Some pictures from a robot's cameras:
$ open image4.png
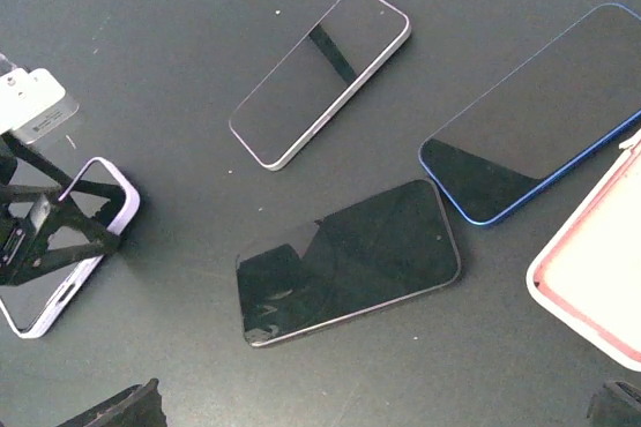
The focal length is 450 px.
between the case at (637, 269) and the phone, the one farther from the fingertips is the phone.
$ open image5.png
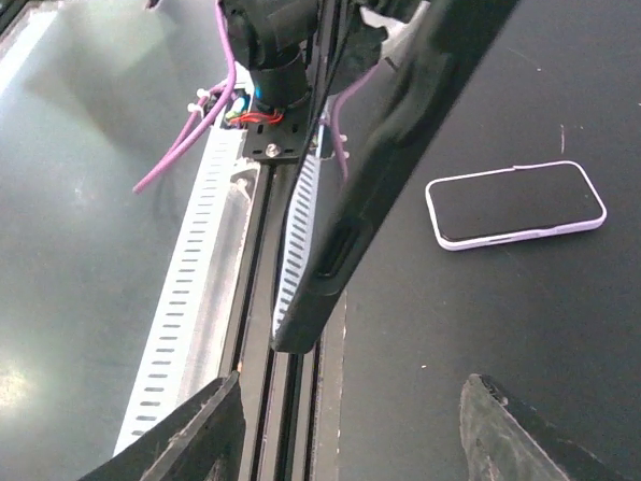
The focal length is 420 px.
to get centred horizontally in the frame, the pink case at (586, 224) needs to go left.
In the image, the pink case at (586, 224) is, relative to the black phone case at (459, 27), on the right.
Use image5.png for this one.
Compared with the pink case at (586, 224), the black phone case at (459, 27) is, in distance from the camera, closer.
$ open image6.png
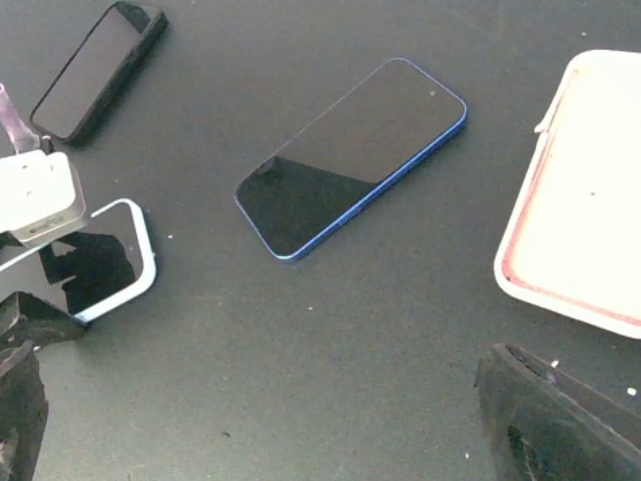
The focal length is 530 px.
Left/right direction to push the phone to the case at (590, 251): right.
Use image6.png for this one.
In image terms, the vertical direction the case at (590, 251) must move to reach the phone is up.
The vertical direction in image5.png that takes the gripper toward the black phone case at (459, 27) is up.
